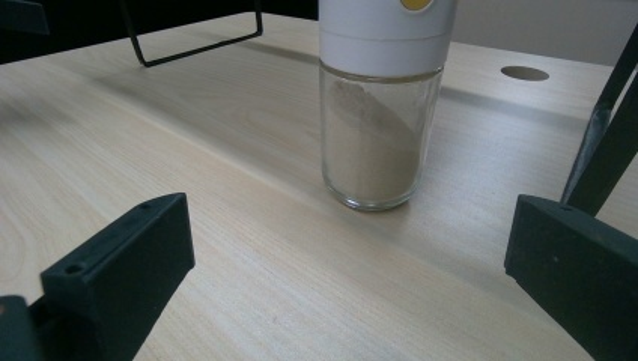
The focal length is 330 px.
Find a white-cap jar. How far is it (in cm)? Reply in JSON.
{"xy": [384, 35], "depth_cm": 11.3}
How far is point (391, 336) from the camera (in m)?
0.11
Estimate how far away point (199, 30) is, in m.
0.45
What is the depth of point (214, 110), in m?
0.25
